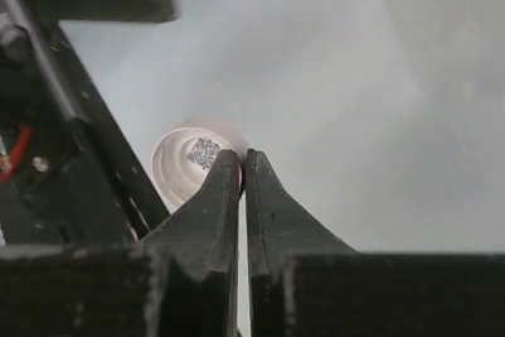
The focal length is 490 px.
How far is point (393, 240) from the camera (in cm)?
32.0
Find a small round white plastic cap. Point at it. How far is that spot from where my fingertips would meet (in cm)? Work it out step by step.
Where the fingertips would meet: pixel (243, 161), depth ≈ 14.9 cm
Small round white plastic cap: pixel (184, 155), depth ≈ 15.4 cm
Ahead = object depth − fingertip depth = 15.4 − 14.9 = 0.5 cm
Right of the fingertips ≈ -1.8 cm
Down from the fingertips ≈ -0.1 cm
Total distance = √(ahead² + right² + down²) = √(0.5² + (-1.8)² + (-0.1)²) = 1.9 cm
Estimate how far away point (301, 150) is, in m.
0.37
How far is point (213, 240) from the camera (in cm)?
8.2
